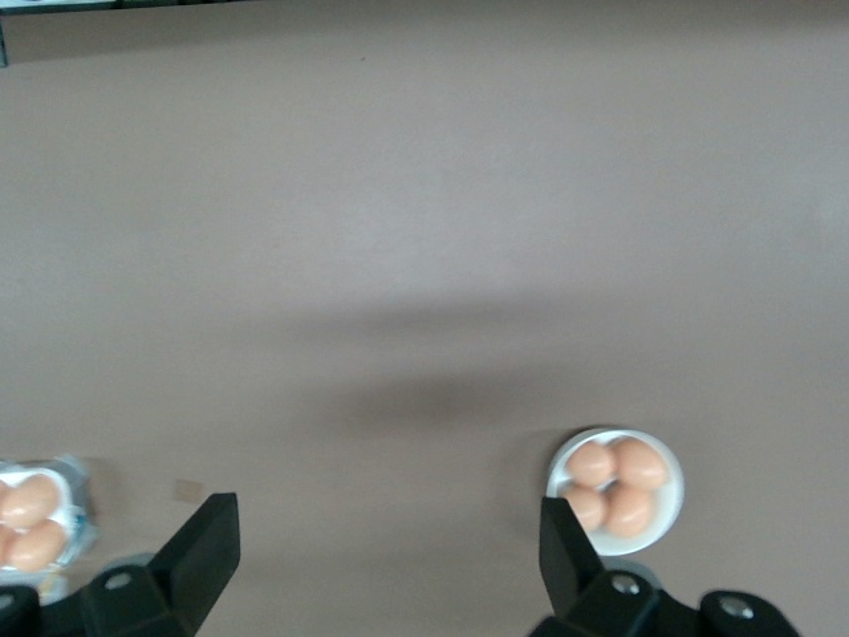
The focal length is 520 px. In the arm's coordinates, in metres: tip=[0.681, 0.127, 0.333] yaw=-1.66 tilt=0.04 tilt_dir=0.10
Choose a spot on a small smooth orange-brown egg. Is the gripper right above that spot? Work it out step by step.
Small smooth orange-brown egg: at (590, 465)
Where the gripper would land: (416, 355)
Gap right in the image ≈ 0.156 m
Gap up in the image ≈ -0.092 m
Image right, in the arm's axes = (cos(yaw), sin(yaw)) = (cos(-1.66), sin(-1.66)) = (-0.089, -0.996)
Image up, in the arm's axes = (-sin(yaw), cos(yaw)) = (0.996, -0.089)
Move = gap right × image right + gap up × image up = 0.156 × (-0.089, -0.996) + (-0.092) × (0.996, -0.089) = (-0.106, -0.147) m
New position = tip + move = (0.681, 0.127) + (-0.106, -0.147) = (0.575, -0.020) m
Distance to move = √((-0.106)² + (-0.147)²) = 0.181 m
Lined up (within 0.02 m)? 0.181 ≥ 0.02, so no
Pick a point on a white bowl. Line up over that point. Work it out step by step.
White bowl: at (670, 494)
Where the gripper would land: (416, 355)
Gap right in the image ≈ 0.236 m
Gap up in the image ≈ -0.126 m
Image right, in the arm's axes = (cos(yaw), sin(yaw)) = (cos(-1.66), sin(-1.66)) = (-0.089, -0.996)
Image up, in the arm's axes = (-sin(yaw), cos(yaw)) = (0.996, -0.089)
Move = gap right × image right + gap up × image up = 0.236 × (-0.089, -0.996) + (-0.126) × (0.996, -0.089) = (-0.146, -0.224) m
New position = tip + move = (0.681, 0.127) + (-0.146, -0.224) = (0.535, -0.097) m
Distance to move = √((-0.146)² + (-0.224)²) = 0.267 m
Lined up before the move (within 0.02 m)? 0.267 ≥ 0.02, so no
